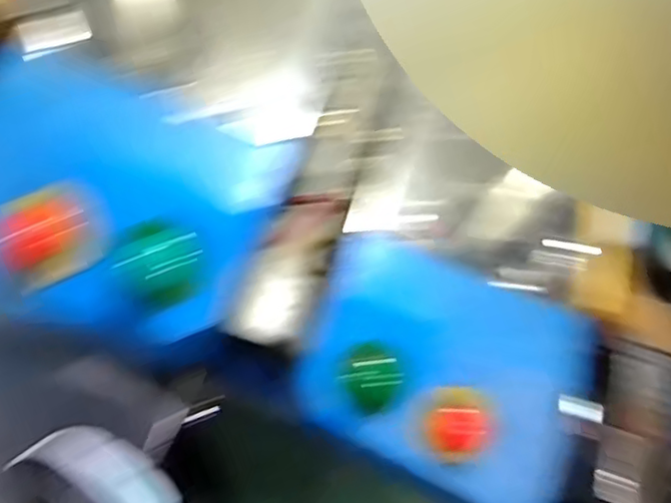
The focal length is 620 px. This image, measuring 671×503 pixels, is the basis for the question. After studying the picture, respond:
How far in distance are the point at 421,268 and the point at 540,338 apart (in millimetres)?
113

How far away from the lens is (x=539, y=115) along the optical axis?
0.751 m

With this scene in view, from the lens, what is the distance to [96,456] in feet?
1.366

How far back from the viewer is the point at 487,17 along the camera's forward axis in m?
0.699

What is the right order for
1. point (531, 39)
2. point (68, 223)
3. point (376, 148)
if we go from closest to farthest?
point (68, 223)
point (376, 148)
point (531, 39)

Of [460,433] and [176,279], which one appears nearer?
[176,279]

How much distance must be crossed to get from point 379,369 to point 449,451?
0.272 ft

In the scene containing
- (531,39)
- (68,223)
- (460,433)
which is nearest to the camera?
(68,223)

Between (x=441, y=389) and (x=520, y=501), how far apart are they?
0.375 feet

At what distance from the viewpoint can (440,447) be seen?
0.486m

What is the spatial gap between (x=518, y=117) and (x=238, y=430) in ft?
3.145

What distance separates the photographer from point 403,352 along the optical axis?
1.618ft

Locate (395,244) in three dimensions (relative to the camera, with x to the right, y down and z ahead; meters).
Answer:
(0.048, -0.005, 0.512)

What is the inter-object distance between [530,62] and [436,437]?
44.8cm

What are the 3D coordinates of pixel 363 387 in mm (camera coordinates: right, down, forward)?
(21, 105, 482)

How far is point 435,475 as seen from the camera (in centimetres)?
48.9

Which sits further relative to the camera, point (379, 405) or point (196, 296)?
point (379, 405)

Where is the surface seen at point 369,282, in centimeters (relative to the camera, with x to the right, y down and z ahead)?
(2.7, 2.5, 50.8)

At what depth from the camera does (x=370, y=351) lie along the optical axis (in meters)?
0.490

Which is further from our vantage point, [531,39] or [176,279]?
[531,39]

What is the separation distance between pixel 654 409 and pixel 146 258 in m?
0.439

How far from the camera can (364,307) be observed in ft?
1.643

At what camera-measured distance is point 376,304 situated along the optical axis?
1.647 feet
